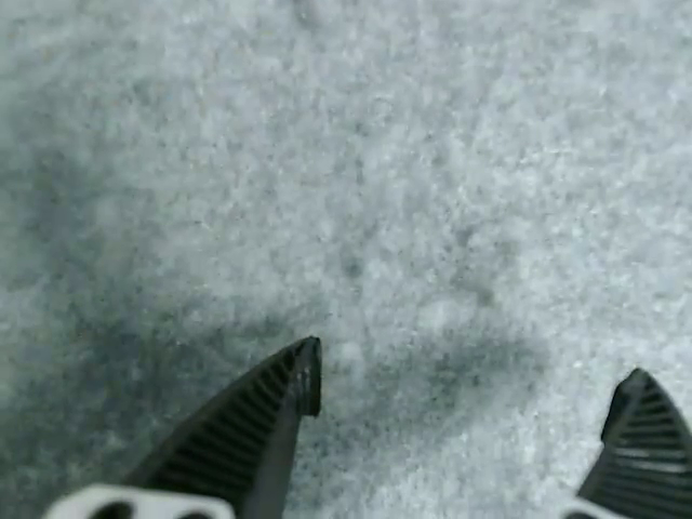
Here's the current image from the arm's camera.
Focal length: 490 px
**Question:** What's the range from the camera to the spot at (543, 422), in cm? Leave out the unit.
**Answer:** 13.5

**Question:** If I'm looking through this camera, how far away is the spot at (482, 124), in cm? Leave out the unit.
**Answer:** 14.9

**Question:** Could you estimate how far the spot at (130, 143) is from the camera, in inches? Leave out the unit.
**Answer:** 5.9

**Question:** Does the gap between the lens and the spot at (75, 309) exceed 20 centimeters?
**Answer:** no

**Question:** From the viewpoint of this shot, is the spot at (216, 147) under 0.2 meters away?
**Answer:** yes

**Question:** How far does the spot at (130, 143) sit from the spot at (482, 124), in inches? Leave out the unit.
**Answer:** 4.2

